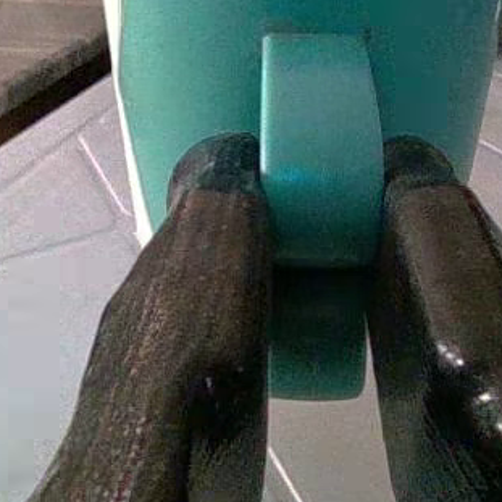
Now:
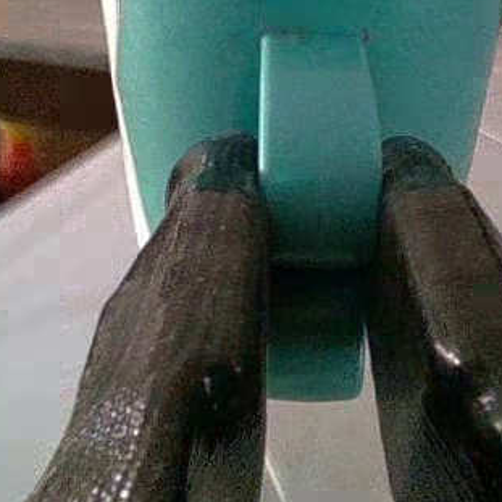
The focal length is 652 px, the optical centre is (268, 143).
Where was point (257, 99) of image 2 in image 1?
moved
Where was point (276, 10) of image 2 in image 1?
moved
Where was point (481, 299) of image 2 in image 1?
on the gripper
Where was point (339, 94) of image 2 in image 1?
moved
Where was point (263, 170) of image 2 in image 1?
moved
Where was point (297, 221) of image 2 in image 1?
moved
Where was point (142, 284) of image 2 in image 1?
on the gripper
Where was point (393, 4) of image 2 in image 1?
moved
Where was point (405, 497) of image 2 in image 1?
on the gripper
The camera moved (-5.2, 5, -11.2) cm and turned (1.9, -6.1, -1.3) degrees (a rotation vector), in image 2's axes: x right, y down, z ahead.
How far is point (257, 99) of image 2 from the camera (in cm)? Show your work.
Match in image 1: it moved, so can't triangulate
Estimated depth ≈ 10.2 cm
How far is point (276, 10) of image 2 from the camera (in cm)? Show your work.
Match in image 1: it moved, so can't triangulate
Estimated depth ≈ 9.6 cm
